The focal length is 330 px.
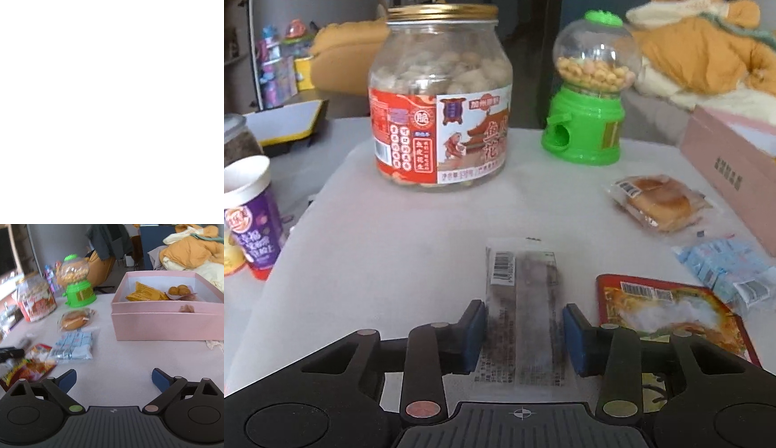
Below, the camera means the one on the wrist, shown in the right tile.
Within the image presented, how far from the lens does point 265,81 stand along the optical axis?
1897 mm

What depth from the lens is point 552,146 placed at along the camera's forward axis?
312 mm

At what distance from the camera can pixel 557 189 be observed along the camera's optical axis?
26.8cm

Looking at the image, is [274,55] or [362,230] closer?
[362,230]

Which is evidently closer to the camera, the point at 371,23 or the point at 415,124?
the point at 415,124

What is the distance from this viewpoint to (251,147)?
377 millimetres

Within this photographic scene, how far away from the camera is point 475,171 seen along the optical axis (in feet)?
0.843

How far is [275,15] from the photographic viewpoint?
1.867 m

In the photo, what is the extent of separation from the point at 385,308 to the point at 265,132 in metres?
0.651

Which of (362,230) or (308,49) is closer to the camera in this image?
(362,230)

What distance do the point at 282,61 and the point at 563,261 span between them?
2.903 metres

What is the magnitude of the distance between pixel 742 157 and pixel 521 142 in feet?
0.735

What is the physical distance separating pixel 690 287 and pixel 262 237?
1.279ft

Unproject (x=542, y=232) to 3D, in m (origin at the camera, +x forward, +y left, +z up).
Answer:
(0.223, -0.028, -0.005)

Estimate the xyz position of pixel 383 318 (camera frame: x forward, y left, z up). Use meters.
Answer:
(0.162, 0.061, -0.048)

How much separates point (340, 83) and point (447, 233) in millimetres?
1374

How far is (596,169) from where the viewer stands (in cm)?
30.2

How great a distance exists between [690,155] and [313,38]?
3431 mm

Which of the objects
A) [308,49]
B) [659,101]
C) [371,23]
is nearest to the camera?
[659,101]

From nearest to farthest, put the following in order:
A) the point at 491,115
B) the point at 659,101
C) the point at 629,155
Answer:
1. the point at 491,115
2. the point at 629,155
3. the point at 659,101

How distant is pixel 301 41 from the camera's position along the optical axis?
2.333 m

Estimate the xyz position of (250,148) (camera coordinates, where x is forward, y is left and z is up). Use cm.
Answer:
(37.3, 35.9, 10.9)

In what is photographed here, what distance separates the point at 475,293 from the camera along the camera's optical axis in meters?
0.179
